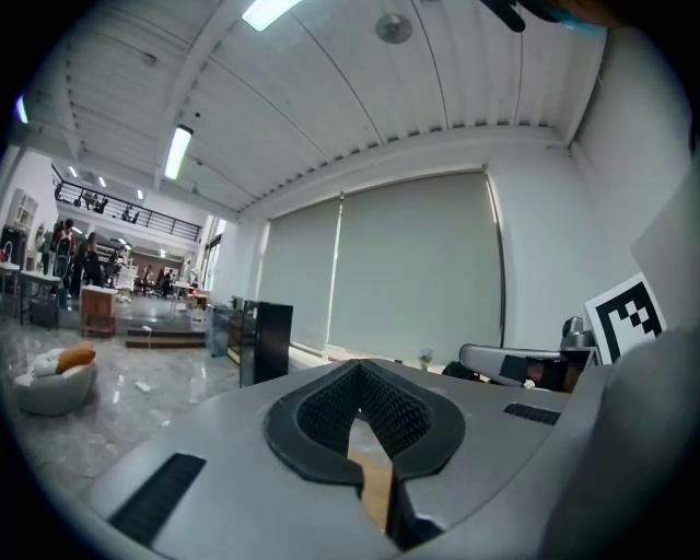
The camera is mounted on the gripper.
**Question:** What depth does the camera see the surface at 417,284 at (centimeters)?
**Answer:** 146

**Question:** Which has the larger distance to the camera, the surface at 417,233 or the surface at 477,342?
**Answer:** surface at 417,233

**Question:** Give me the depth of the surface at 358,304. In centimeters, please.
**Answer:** 172

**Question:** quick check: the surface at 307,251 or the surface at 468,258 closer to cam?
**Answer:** surface at 468,258

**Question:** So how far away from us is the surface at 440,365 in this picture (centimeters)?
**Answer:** 124

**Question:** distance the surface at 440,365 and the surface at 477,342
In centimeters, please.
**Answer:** 37

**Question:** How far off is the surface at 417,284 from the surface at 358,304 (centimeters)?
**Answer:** 64

